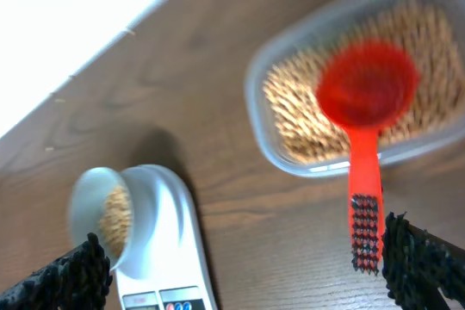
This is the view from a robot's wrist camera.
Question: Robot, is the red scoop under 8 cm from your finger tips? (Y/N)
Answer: N

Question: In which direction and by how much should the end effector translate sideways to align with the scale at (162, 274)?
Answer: Left: 9.1 cm

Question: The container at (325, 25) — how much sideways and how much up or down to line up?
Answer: Right: 7.0 cm, up: 7.2 cm

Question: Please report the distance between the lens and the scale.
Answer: 34.2 cm

